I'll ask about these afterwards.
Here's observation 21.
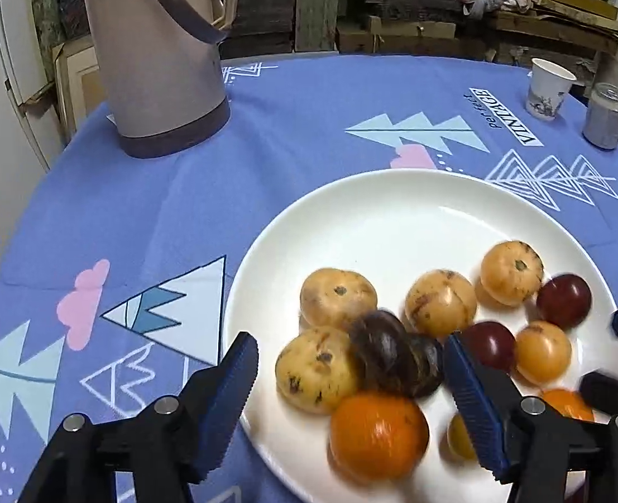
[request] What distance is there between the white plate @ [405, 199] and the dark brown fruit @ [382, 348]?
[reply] They're about 15.6 cm apart.
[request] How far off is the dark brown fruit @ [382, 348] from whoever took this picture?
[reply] It's 13.7 cm away.
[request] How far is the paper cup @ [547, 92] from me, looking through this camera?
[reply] The paper cup @ [547, 92] sits about 36.9 cm away.
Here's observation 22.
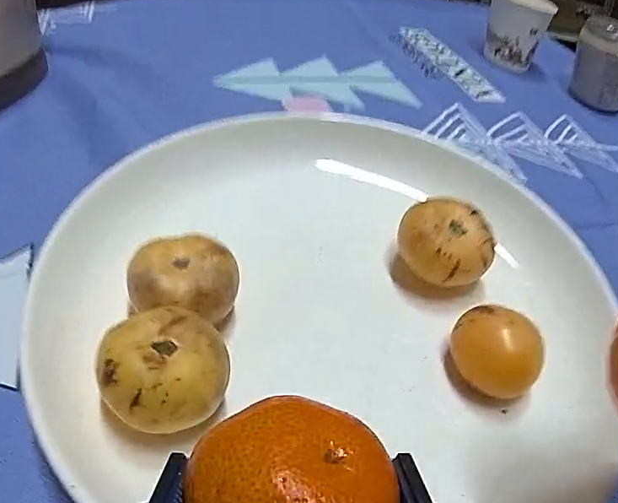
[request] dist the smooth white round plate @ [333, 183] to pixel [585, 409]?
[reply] Straight line: 17.4 cm.
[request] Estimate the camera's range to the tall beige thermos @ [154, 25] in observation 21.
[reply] Looks like 26.7 cm.
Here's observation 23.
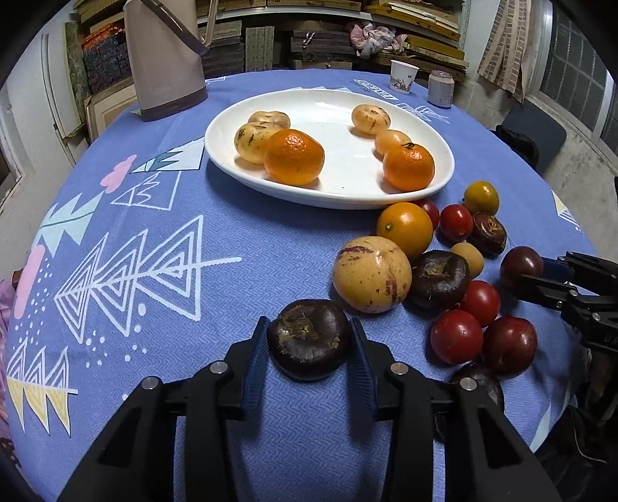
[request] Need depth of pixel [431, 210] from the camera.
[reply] Roughly 15.8 cm.
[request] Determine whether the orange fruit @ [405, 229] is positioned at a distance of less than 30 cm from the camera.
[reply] yes
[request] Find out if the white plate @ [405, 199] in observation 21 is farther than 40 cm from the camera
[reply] no
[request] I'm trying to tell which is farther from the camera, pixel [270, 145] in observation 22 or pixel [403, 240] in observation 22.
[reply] Pixel [270, 145] in observation 22.
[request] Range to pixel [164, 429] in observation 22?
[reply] Its depth is about 15.6 cm.
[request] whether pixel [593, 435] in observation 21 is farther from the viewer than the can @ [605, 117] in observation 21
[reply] no
